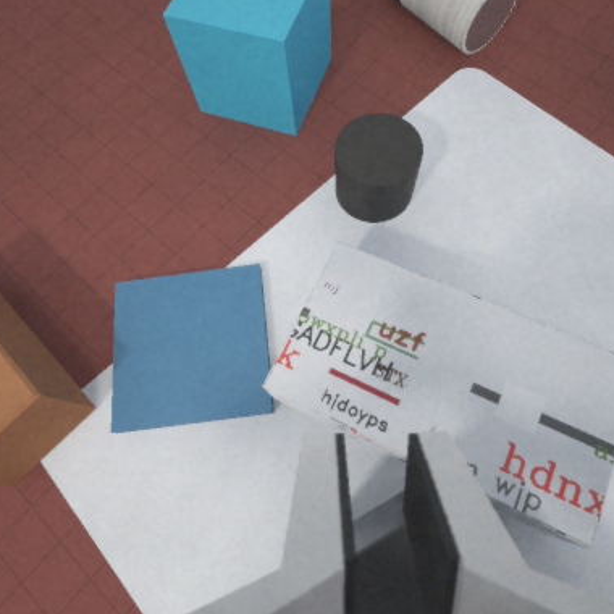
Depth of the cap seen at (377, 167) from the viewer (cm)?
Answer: I'd estimate 16.5 cm.
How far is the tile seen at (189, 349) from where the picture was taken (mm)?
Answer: About 170 mm from the camera.
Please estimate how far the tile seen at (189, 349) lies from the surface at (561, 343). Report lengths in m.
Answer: Around 0.126 m, point to point.
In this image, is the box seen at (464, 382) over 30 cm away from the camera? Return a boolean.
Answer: false
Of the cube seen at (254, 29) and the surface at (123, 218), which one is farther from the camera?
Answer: The surface at (123, 218) sits farther back.
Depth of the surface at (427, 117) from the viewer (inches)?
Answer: 8.0 in or so.
